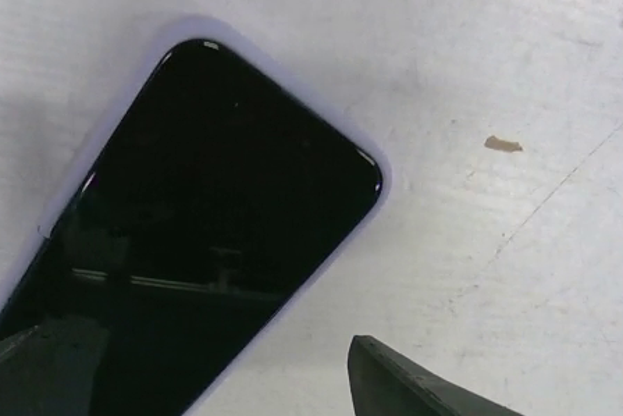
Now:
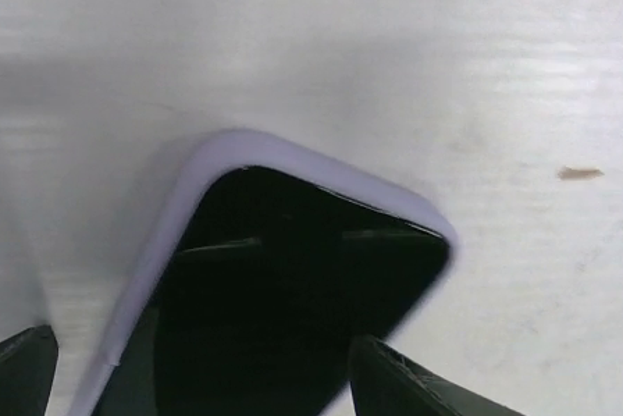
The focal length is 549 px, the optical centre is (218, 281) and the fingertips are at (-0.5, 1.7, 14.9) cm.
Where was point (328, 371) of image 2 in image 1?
[255, 303]
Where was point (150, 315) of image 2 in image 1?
[85, 194]
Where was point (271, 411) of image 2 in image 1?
[193, 336]
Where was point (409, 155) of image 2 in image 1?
[355, 85]
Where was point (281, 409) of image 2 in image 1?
[202, 337]
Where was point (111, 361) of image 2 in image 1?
[43, 232]
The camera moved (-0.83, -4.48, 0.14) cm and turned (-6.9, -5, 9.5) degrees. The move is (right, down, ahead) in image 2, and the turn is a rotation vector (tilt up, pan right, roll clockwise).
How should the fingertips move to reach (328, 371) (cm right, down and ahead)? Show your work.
Match in image 1: (255, 303)
Lens distortion: small
Without the rotation = (255, 303) rotated by (6.9, 5, -9.5) degrees = (301, 226)
Shift in y = 226 - 371 = -145 px
Pixels from centre = 226 - 281 = -55 px
Depth = (focal length · move down - pixels from centre · move ahead) / shift = (549 · (-4.48) - (-55) · 0.14) / (-145) = (-2459.52 - (-7.7)) / (-145) = -2451.82 / (-145) = 16.9 cm
Right of the camera = (x - centre x) · depth / focal length = (328 - 218) · 16.9 / 549 = 3.4 cm
Down from the camera = (y - centre y) · depth / focal length = (371 - 281) · 16.9 / 549 = 2.8 cm
From the fingertips = (right, down, depth) - fingertips = (3.4, 2.8, 16.9) - (-0.5, 1.7, 14.9) = (3.9, 1.1, 2.0) cm
Between the fingers? no
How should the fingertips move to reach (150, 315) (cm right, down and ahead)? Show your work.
Match in image 1: (85, 194)
Lens distortion: small
Without the rotation = (85, 194) rotated by (6.9, 5, -9.5) degrees = (114, 147)
Shift in y = 147 - 315 = -168 px
Pixels from centre = 147 - 281 = -134 px
Depth = (focal length · move down - pixels from centre · move ahead) / shift = (549 · (-4.48) - (-134) · 0.14) / (-168) = (-2459.52 - (-18.76)) / (-168) = -2440.76 / (-168) = 14.5 cm
Right of the camera = (x - centre x) · depth / focal length = (150 - 218) · 14.5 / 549 = -1.8 cm
Down from the camera = (y - centre y) · depth / focal length = (315 - 281) · 14.5 / 549 = 0.9 cm
From the fingertips = (right, down, depth) - fingertips = (-1.8, 0.9, 14.5) - (-0.5, 1.7, 14.9) = (-1.3, -0.8, -0.4) cm
Between the fingers? yes
